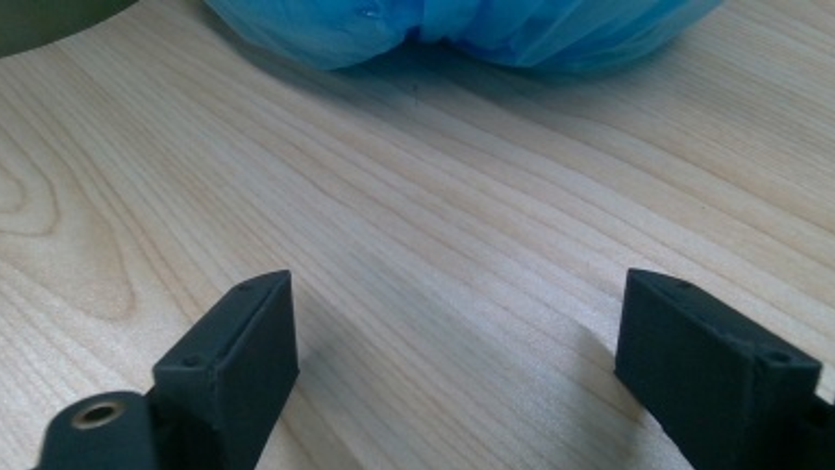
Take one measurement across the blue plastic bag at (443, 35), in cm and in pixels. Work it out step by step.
Actual size ≈ 13.0 cm
Opposite edges: (242, 35), (675, 35)
Size in pixels = 675 - 242 = 433 px
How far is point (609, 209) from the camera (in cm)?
12.7
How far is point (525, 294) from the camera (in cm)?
11.4
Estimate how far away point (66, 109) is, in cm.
14.6
